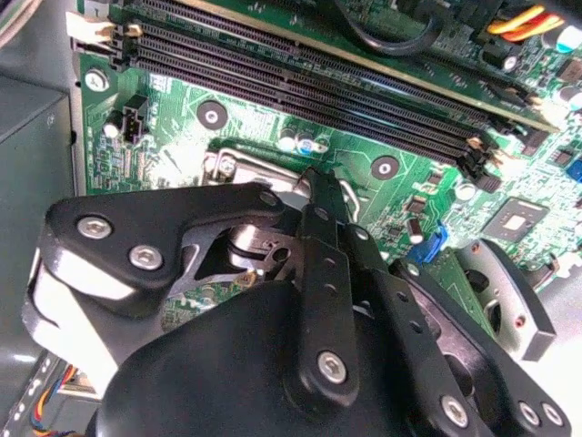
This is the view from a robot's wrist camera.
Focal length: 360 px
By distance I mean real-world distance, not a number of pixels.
From the point at (85, 347) to the point at (429, 94) it is 126 mm.
In camera coordinates, the point at (429, 94) has a depth of 126 mm.
Looking through the camera, the point at (294, 216) is about 118 mm away.
The distance from the point at (294, 216) to the point at (152, 30) is 76 mm.
The camera sees the point at (152, 30) at a depth of 117 mm.
From where the picture was taken, the point at (485, 160) is about 134 mm away.
Between the point at (18, 103) and the point at (85, 347), the one that lies farther from the camera is the point at (18, 103).
Looking through the camera, the point at (531, 294) is about 126 mm away.
